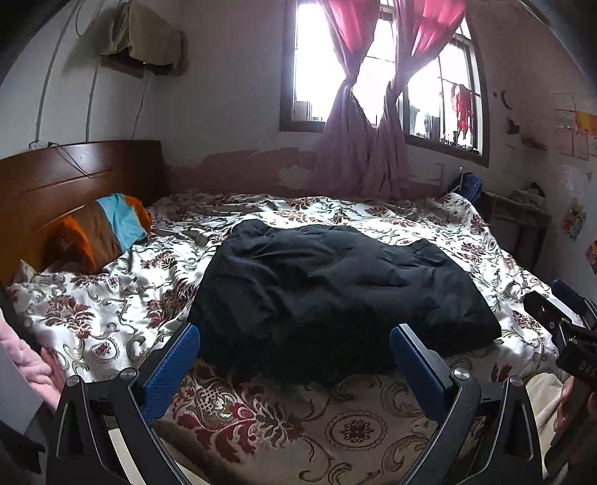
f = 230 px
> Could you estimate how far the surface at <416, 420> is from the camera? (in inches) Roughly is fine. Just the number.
9
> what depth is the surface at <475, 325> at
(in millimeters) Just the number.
287
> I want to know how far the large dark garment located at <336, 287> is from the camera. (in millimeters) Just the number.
317
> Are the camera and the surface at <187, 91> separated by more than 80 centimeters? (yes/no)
Yes.
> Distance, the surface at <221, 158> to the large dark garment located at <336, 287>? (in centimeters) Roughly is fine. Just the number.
151
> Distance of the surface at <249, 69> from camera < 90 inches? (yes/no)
Yes.
